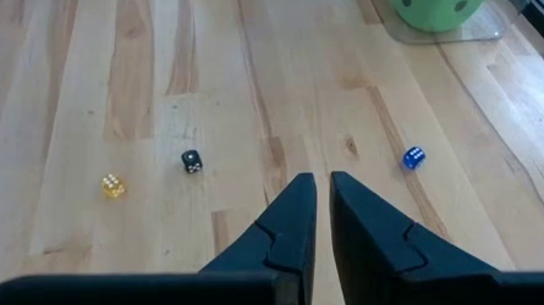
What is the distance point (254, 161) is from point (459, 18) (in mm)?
284

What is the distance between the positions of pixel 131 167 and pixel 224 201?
0.085 metres

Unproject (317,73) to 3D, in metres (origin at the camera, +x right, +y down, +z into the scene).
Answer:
(0.047, -0.081, 0.406)

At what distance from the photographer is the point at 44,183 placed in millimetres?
328

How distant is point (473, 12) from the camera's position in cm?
42.7

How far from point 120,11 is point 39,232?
10.54 inches

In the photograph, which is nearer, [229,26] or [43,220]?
[43,220]

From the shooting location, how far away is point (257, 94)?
388 millimetres

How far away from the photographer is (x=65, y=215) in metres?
0.314

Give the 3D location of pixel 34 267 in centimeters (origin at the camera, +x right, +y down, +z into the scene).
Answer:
(-16.5, 8.0, 29.1)

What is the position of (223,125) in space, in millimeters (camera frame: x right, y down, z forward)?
(-44, -25, 366)

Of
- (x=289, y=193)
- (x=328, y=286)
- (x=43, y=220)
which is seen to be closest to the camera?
(x=289, y=193)

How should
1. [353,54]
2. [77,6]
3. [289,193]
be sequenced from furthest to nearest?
[77,6]
[353,54]
[289,193]

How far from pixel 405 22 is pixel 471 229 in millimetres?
255

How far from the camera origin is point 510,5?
1.448 ft

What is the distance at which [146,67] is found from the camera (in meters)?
0.405

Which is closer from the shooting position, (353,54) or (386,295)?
(386,295)

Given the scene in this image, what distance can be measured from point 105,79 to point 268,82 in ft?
0.521

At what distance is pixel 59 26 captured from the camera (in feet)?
1.443

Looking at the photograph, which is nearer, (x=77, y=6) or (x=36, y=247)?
(x=36, y=247)

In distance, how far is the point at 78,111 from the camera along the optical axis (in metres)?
0.371

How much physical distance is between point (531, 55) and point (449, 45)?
0.093 meters

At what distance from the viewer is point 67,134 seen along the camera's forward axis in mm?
356
